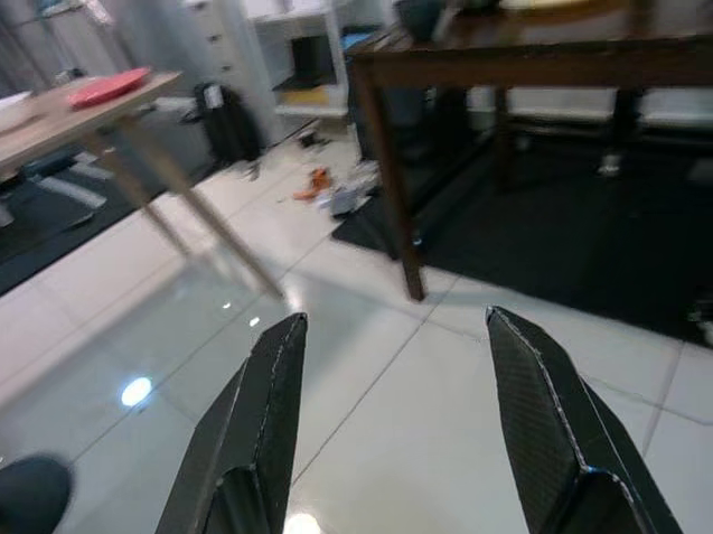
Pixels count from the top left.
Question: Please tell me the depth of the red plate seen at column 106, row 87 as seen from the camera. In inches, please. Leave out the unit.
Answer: 38.8

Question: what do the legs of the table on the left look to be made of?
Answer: They look like light-coloured wood.

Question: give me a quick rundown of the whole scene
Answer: Indoor room with shiny white floor tiles, seen between two black gripper fingers. There's a light wooden table on the left and a dark brown one on the right, with black mats on the floor. Some clutter, including something orange, sits on the floor in the background.

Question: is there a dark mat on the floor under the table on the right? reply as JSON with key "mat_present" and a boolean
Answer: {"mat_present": true}

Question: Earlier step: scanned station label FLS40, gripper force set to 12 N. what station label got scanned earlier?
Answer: The scanned station label was FLS40.

